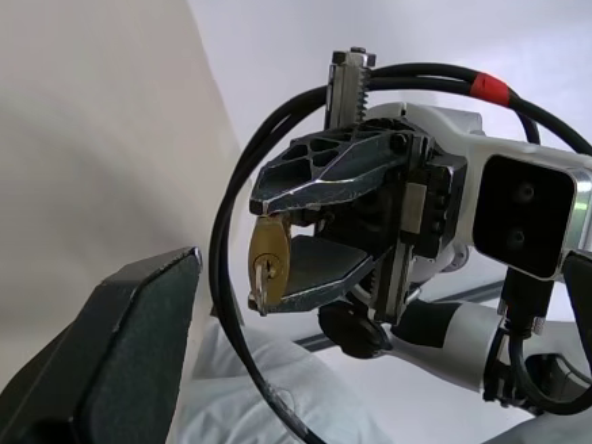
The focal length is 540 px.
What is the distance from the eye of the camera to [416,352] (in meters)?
0.40

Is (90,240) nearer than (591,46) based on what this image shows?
Yes

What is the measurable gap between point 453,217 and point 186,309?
120 millimetres

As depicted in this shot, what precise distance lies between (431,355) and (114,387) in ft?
1.14

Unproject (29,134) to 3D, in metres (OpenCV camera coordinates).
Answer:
(-0.131, -0.043, 0.271)

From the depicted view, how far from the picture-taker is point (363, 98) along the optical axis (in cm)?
18.8

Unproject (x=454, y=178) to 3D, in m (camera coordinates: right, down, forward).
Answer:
(0.054, -0.015, 0.180)

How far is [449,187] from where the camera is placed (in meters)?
0.18

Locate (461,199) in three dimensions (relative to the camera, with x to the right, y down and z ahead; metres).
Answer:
(0.062, -0.008, 0.196)

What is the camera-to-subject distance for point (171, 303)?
8.9 cm

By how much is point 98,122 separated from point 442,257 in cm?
24.8

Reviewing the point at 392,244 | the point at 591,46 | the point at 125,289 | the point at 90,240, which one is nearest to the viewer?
the point at 125,289

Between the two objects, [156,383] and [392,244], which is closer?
[156,383]

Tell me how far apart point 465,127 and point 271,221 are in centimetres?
11.0

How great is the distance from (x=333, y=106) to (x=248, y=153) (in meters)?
0.07

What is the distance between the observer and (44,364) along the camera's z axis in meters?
0.07

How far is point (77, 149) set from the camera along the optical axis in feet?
1.03

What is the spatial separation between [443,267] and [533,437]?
5.27 inches

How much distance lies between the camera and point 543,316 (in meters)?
0.21

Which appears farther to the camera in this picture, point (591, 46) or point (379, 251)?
point (591, 46)

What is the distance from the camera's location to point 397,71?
0.20 meters

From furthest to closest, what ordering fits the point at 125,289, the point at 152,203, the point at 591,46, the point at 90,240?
the point at 591,46 → the point at 152,203 → the point at 90,240 → the point at 125,289

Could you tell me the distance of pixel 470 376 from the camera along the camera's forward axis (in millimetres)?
354
